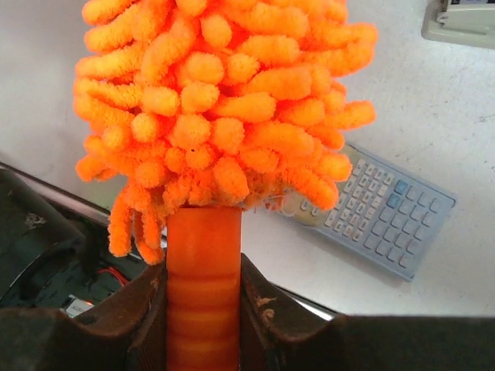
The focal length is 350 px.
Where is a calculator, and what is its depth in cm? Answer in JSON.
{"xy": [389, 213], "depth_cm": 29.1}
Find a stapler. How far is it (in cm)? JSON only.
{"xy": [452, 21], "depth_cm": 28.8}
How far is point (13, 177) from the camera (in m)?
0.219
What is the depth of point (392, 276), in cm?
30.4
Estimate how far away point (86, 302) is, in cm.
32.1
